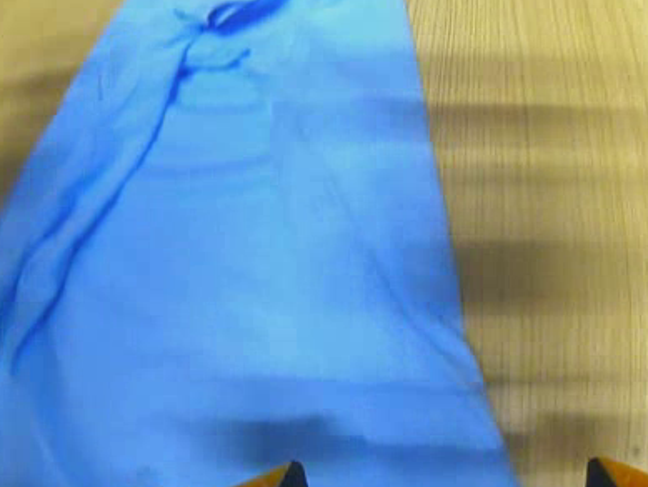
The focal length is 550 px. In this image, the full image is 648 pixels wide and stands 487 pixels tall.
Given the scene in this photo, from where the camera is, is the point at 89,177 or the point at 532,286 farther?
the point at 89,177

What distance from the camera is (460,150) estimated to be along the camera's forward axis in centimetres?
22.7

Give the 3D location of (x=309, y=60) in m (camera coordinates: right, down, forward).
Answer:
(-0.011, -0.106, 0.262)

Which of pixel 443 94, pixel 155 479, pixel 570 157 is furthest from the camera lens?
pixel 443 94

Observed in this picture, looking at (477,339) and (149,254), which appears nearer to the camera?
(477,339)

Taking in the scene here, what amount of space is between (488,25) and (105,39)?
24.2 cm

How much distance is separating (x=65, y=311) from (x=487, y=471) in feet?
0.641

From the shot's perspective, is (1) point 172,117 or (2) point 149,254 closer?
(2) point 149,254

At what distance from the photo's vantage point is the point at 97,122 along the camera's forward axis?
26.2 centimetres

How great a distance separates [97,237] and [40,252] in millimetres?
32

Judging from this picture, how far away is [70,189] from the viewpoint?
24.9 centimetres

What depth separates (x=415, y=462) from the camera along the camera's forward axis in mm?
171

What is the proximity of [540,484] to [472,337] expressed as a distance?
69mm

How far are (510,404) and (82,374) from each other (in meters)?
0.180

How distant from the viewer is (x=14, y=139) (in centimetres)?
30.3

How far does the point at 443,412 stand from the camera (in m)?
0.176

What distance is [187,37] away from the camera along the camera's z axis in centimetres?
27.2

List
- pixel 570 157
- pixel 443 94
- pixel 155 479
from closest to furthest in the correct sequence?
pixel 155 479, pixel 570 157, pixel 443 94

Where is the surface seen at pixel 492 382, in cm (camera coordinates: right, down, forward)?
(6.1, 5.9, 18.4)

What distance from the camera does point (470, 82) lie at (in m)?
0.243

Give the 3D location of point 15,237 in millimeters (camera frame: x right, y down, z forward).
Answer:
(-161, -4, 243)

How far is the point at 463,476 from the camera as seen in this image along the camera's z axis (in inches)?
6.49

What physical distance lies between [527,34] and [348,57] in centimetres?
9.6
